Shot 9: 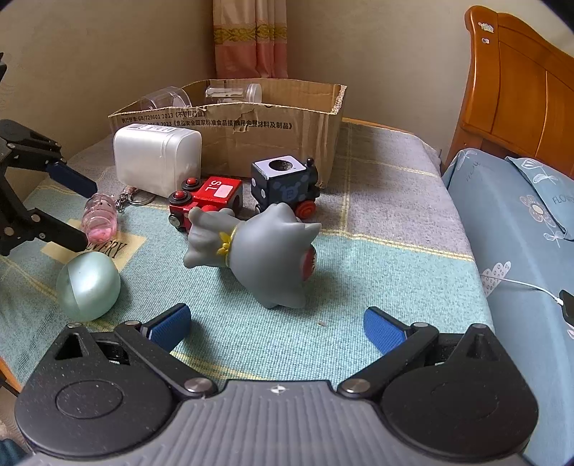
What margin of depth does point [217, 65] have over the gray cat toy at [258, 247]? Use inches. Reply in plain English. By about 22.6 in.
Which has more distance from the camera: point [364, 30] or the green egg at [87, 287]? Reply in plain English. Point [364, 30] is the more distant one.
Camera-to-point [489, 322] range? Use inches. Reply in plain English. The depth is 5.6 in.
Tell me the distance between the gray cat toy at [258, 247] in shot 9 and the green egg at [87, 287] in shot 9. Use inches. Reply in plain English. About 4.5 in, straight-line.
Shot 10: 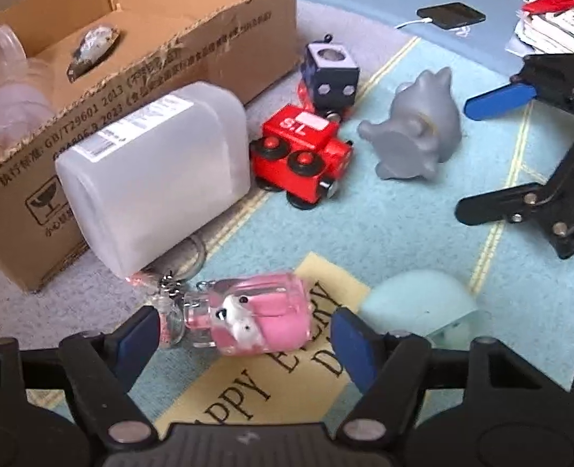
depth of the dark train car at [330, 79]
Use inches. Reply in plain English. Its depth is about 8.8 in.
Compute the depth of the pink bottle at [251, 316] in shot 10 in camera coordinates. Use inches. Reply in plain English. Approximately 5.9 in.
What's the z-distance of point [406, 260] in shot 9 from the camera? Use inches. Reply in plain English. Close to 7.4 in.
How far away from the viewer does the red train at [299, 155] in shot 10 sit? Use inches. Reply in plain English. Somewhere near 7.9 in.
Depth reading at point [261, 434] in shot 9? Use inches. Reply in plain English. About 1.6 in from the camera.
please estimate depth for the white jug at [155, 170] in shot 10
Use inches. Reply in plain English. I'd estimate 5.9 in.
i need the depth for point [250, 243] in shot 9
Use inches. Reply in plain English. Maybe 5.5 in.
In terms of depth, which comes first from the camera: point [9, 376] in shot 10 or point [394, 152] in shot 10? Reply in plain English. Pretty sure it's point [9, 376] in shot 10.
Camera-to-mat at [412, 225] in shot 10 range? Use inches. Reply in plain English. Its depth is about 8.5 in.
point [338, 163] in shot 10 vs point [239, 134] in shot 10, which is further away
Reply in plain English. Point [338, 163] in shot 10 is further away.
